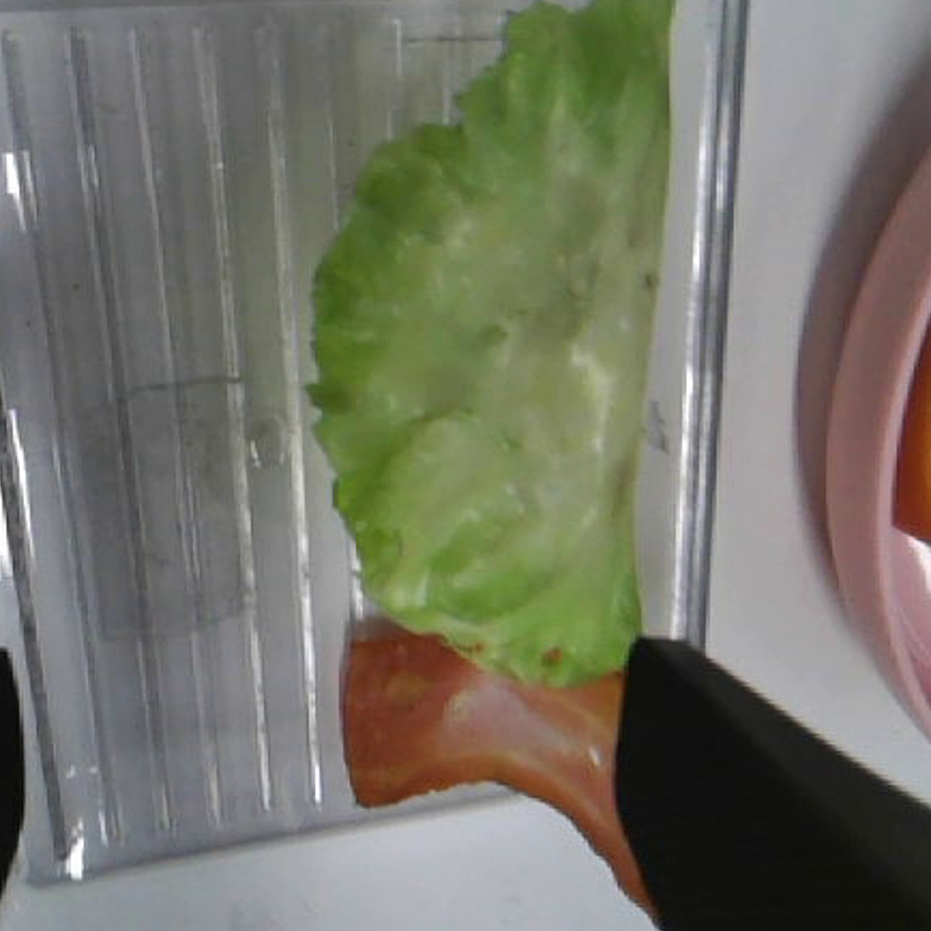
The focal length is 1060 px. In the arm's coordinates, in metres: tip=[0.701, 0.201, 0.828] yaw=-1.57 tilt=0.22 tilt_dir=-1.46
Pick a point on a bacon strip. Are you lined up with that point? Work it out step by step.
Bacon strip: at (434, 721)
Going straight down, the gripper lands at: (205, 445)
Error right in the image ≈ 0.046 m
Error up in the image ≈ -0.060 m
Image right, in the arm's axes = (cos(yaw), sin(yaw)) = (cos(-1.57), sin(-1.57)) = (0.001, -1.000)
Image up, in the arm's axes = (-sin(yaw), cos(yaw)) = (1.000, 0.001)
Move = error right · image right + error up · image up = 0.046 · (0.001, -1.000) + (-0.060) · (1.000, 0.001) = (-0.060, -0.046) m
New position = tip + move = (0.701, 0.201) + (-0.060, -0.046) = (0.641, 0.155) m
Length of the move = √((-0.060)² + (-0.046)²) = 0.076 m
Lined up (within 0.02 m)? 0.076 ≥ 0.02, so no
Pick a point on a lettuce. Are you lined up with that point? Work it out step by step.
Lettuce: at (485, 282)
Going straight down, the gripper lands at: (205, 445)
Error right in the image ≈ 0.034 m
Error up in the image ≈ 0.042 m
Image right, in the arm's axes = (cos(yaw), sin(yaw)) = (cos(-1.57), sin(-1.57)) = (0.001, -1.000)
Image up, in the arm's axes = (-sin(yaw), cos(yaw)) = (1.000, 0.001)
Move = error right · image right + error up · image up = 0.034 · (0.001, -1.000) + 0.042 · (1.000, 0.001) = (0.042, -0.034) m
New position = tip + move = (0.701, 0.201) + (0.042, -0.034) = (0.743, 0.167) m
Length of the move = √(0.042² + (-0.034)²) = 0.054 m
Lined up (within 0.02 m)? 0.054 ≥ 0.02, so no
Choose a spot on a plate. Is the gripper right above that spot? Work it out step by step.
Plate: at (929, 606)
Going straight down, the gripper lands at: (205, 445)
Error right in the image ≈ 0.166 m
Error up in the image ≈ -0.045 m
Image right, in the arm's axes = (cos(yaw), sin(yaw)) = (cos(-1.57), sin(-1.57)) = (0.001, -1.000)
Image up, in the arm's axes = (-sin(yaw), cos(yaw)) = (1.000, 0.001)
Move = error right · image right + error up · image up = 0.166 · (0.001, -1.000) + (-0.045) · (1.000, 0.001) = (-0.045, -0.166) m
New position = tip + move = (0.701, 0.201) + (-0.045, -0.166) = (0.656, 0.035) m
Length of the move = √((-0.045)² + (-0.166)²) = 0.172 m
Lined up (within 0.02 m)? 0.172 ≥ 0.02, so no
